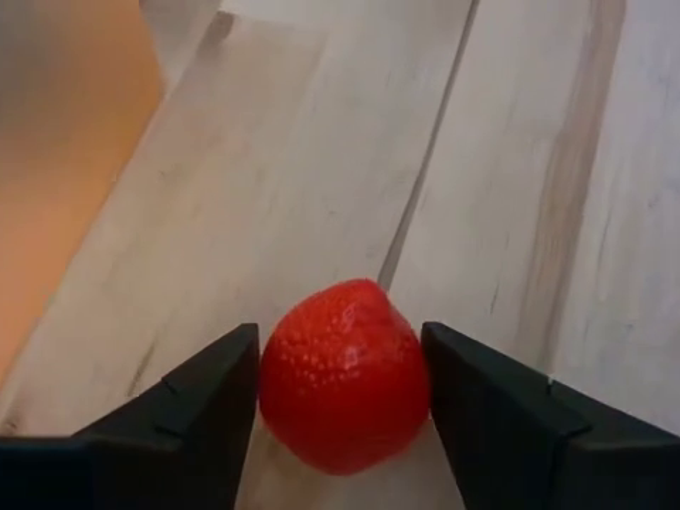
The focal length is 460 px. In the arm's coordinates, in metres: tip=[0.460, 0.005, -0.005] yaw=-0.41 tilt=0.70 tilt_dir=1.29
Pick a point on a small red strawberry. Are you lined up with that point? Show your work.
Small red strawberry: at (343, 366)
Where the gripper would land if it went straight down: (343, 339)
Error right in the image ~ 0.000 m
Error up in the image ~ -0.008 m
Image right, in the arm's axes = (cos(yaw), sin(yaw)) = (cos(-0.41), sin(-0.41)) = (0.917, -0.399)
Image up, in the arm's axes = (-sin(yaw), cos(yaw)) = (0.399, 0.917)
Move = error right * image right + error up * image up = 0.000 * (0.917, -0.399) + (-0.008) * (0.399, 0.917) = (-0.003, -0.007) m
Target = tip + move = (0.460, 0.005) + (-0.003, -0.007) = (0.457, -0.002) m
Length of the move = sqrt((-0.003)**2 + (-0.007)**2) = 0.008 m
Lined up (within 0.02 m)? 0.008 < 0.02, so yes
